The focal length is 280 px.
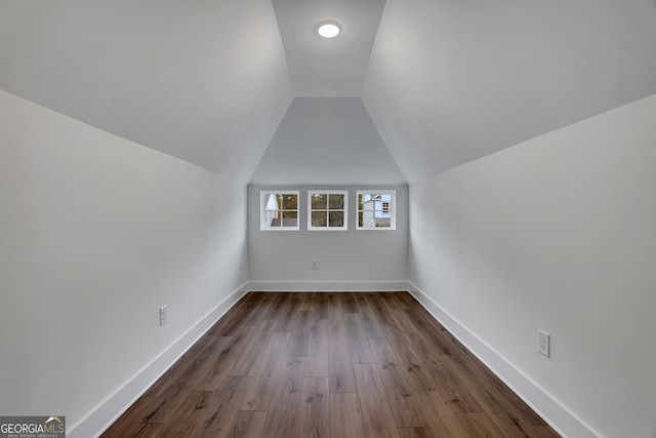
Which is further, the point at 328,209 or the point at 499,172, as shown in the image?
the point at 328,209

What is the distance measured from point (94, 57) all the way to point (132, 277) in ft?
3.99

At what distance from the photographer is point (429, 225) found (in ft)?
11.5

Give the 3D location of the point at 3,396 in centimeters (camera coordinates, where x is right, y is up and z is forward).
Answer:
(-123, -67, 108)

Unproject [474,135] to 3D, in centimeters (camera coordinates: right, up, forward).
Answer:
(111, 63, 217)

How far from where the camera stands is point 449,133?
2.40m

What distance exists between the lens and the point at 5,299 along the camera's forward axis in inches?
42.7

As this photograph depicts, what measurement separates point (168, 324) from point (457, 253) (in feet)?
8.52

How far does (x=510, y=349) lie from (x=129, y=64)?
2828 millimetres

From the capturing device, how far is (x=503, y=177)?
204 cm

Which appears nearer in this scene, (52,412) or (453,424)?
(52,412)

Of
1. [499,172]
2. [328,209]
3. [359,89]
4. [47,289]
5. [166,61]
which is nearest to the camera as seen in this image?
[47,289]

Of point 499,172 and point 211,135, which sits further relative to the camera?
point 211,135

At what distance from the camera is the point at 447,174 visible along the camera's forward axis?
2977mm

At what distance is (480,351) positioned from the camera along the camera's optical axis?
91.6 inches

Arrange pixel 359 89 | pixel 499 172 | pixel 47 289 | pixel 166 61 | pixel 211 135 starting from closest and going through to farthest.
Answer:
1. pixel 47 289
2. pixel 166 61
3. pixel 499 172
4. pixel 211 135
5. pixel 359 89

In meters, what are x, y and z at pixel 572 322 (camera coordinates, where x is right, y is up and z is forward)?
(1.28, -0.54, 1.48)

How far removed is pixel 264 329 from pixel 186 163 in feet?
5.85

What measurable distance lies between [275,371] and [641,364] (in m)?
2.02

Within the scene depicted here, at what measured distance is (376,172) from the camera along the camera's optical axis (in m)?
4.15

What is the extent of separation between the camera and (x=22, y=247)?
1141mm

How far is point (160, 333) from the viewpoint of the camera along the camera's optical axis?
2.08 metres

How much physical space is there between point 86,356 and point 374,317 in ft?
8.45
